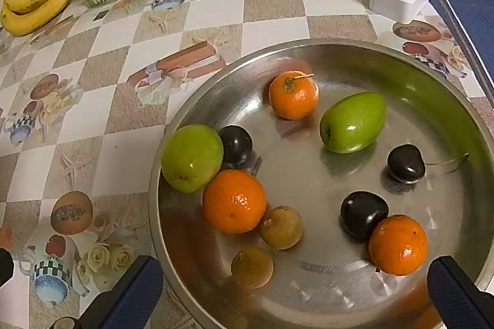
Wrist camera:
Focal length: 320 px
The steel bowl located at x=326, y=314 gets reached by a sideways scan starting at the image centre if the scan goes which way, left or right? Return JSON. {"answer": "right"}
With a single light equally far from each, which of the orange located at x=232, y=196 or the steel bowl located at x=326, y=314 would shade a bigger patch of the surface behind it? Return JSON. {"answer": "the steel bowl"}
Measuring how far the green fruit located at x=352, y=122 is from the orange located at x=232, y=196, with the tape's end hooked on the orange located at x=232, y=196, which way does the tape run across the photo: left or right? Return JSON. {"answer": "right"}
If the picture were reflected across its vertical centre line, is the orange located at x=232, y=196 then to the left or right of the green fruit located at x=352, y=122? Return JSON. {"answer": "right"}
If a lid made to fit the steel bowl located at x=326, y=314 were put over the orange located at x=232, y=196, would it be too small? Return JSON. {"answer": "no"}
